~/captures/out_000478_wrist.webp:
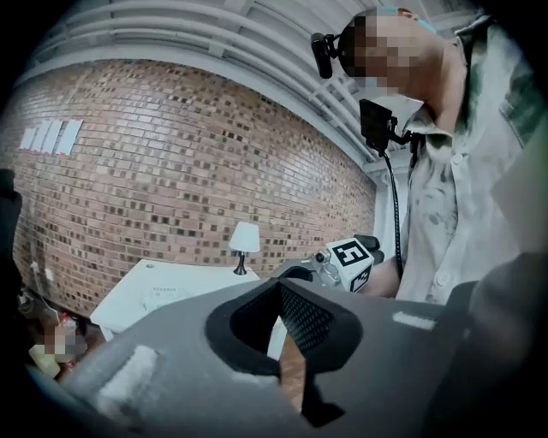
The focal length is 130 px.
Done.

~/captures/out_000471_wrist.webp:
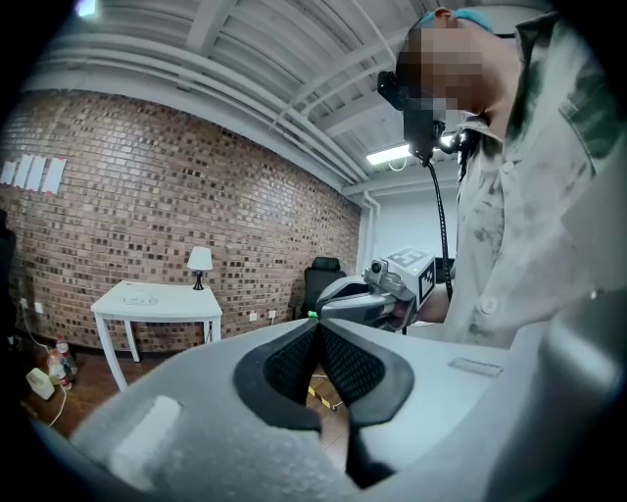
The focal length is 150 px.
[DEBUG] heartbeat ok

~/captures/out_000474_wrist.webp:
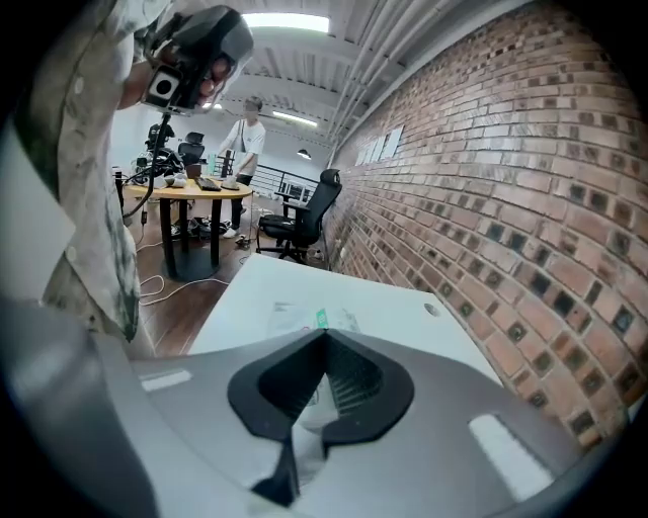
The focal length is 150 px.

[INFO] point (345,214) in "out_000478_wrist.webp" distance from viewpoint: 1712 mm
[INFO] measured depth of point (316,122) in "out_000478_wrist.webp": 1343 mm
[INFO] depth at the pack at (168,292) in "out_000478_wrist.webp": 366 mm
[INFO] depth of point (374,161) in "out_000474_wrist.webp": 1317 mm
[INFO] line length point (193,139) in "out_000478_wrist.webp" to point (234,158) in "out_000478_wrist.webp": 330 mm
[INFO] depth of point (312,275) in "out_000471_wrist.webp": 1745 mm
